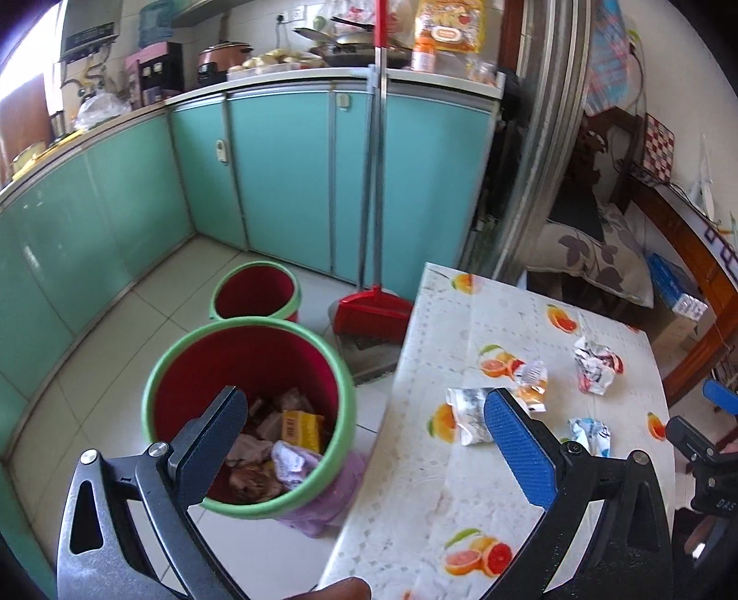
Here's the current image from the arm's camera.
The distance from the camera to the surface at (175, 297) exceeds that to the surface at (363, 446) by 32.3cm.
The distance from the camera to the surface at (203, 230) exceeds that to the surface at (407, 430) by 95.5cm.
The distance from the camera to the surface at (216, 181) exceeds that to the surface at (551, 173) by 62.4cm.
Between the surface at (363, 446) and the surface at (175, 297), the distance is 94.4cm.
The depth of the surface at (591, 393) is 30.7cm.
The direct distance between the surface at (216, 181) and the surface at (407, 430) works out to 114.4cm.
